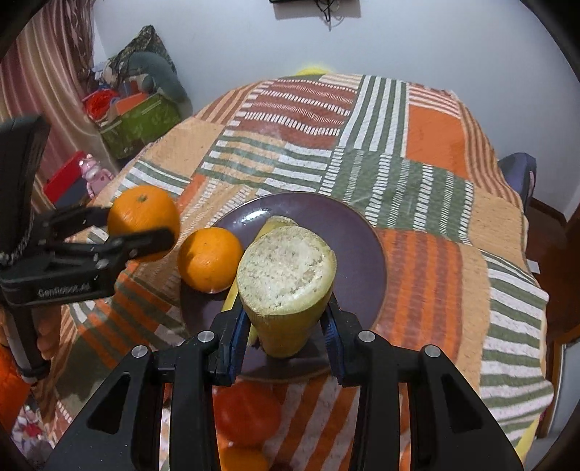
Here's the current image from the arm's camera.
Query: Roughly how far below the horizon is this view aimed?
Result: 47 deg.
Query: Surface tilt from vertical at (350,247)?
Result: 74 deg.
